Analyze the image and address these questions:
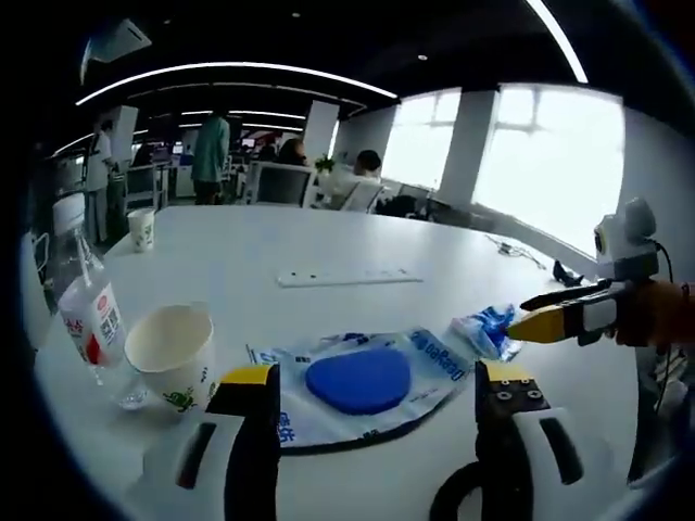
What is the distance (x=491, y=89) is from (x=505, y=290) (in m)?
3.082

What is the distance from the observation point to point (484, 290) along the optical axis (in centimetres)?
49.8

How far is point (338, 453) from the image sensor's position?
0.136 metres

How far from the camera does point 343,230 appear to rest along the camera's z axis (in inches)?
27.36

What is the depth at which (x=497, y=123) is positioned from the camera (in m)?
2.102

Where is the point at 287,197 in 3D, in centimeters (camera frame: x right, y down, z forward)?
(-60.0, -51.4, 154.5)

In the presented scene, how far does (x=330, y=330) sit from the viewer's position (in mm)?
276

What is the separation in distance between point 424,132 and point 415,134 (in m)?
0.223

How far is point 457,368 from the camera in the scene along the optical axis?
221 mm

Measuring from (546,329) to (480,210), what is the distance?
8.820 ft

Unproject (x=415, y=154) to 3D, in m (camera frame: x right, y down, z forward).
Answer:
(0.761, -1.888, 3.470)

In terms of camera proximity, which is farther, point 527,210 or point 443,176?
point 443,176

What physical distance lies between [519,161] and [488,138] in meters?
0.538

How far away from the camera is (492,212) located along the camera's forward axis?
2284mm

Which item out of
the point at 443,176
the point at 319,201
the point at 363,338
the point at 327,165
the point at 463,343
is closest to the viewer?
the point at 363,338

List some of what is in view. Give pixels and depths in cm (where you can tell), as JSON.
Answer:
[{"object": "thin white strip", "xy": [348, 278], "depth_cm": 41.3}, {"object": "red-and-white label", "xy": [87, 315]}, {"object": "white paper cup", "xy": [171, 353]}, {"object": "white table", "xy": [326, 244], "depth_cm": 54.7}, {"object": "crumpled blue-and-white packet", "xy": [487, 329], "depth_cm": 28.8}]

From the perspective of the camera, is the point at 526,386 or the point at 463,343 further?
the point at 463,343

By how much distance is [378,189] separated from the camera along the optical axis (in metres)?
1.990
